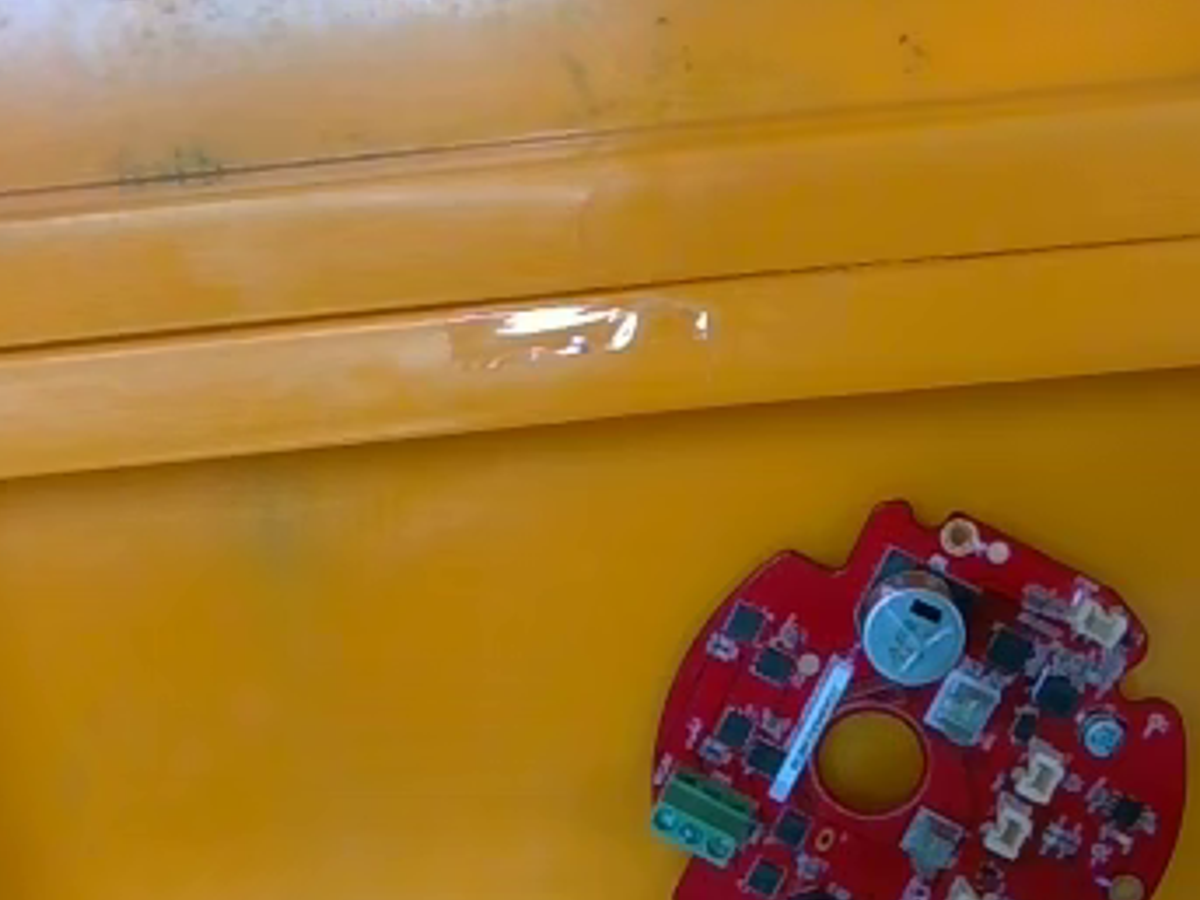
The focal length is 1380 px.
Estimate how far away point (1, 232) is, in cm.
15.9
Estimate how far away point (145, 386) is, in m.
0.166
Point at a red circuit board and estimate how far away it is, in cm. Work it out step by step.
Position in the image: (1051, 660)
Endpoints: (691, 653), (1151, 890)
Size in the image = √((1151 - 691)² + (890 - 653)²) = 517 px
Physical size ≈ 9.1 cm
Depth = focal length · physical size / size in the image = 1380 · 9.1 / 517 = 24.3 cm
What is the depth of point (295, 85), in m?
0.217
